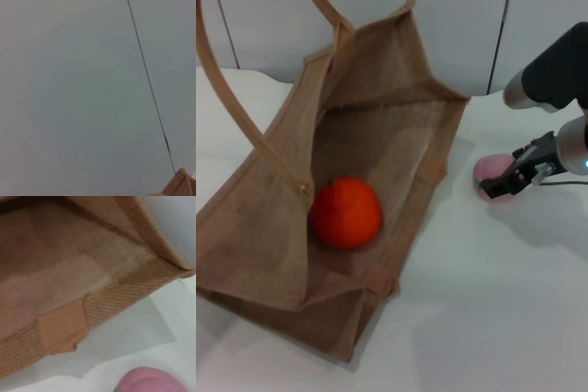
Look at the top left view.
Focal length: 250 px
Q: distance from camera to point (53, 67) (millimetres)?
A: about 354 millimeters
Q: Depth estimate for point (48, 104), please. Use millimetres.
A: about 357 millimeters
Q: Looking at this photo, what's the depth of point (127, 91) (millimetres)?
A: about 454 millimeters
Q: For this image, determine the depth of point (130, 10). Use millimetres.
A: about 435 millimeters
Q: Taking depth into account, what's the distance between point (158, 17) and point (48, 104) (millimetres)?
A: about 275 millimeters
